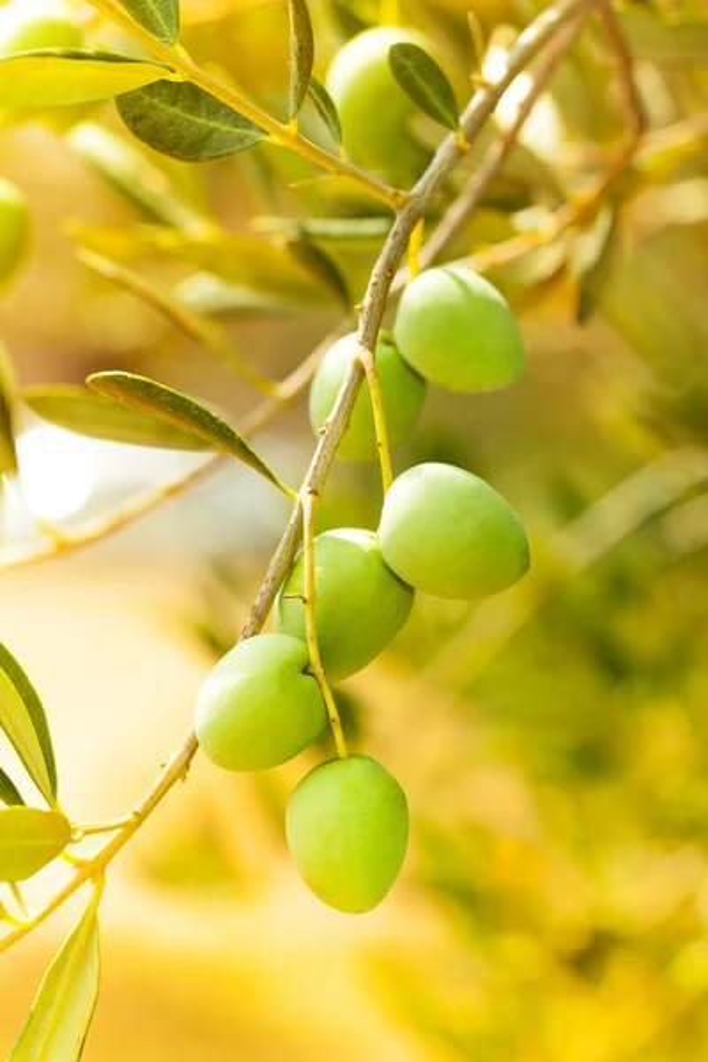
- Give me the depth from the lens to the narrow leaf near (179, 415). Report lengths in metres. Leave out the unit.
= 0.265
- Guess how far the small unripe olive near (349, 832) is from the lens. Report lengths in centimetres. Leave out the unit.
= 24.9
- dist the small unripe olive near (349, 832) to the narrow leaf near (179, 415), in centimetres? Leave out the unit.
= 6.6
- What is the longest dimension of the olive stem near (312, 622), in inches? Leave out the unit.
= 1.4
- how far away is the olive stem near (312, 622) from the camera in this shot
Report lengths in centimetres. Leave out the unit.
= 24.6
